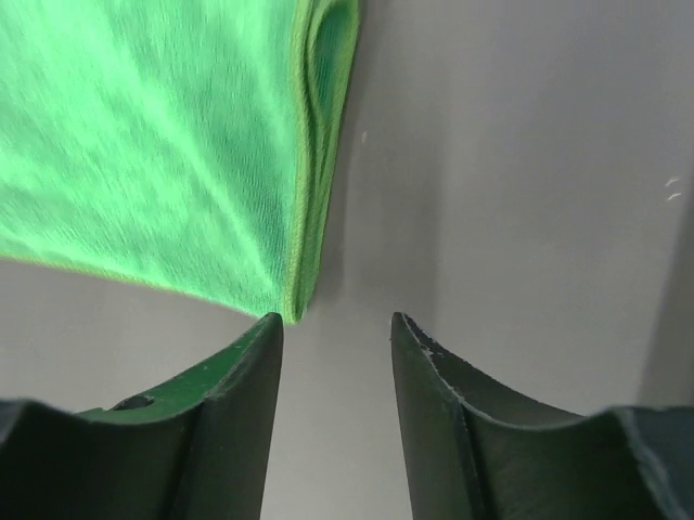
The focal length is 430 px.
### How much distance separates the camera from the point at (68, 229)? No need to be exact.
Estimated at 7 in.

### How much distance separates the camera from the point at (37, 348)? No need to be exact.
Estimated at 9 in.

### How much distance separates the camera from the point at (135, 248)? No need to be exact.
Estimated at 7 in.

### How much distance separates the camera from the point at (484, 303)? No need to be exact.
Estimated at 7 in.

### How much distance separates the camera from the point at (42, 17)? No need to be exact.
Estimated at 7 in.

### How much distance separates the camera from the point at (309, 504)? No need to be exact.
Estimated at 8 in.

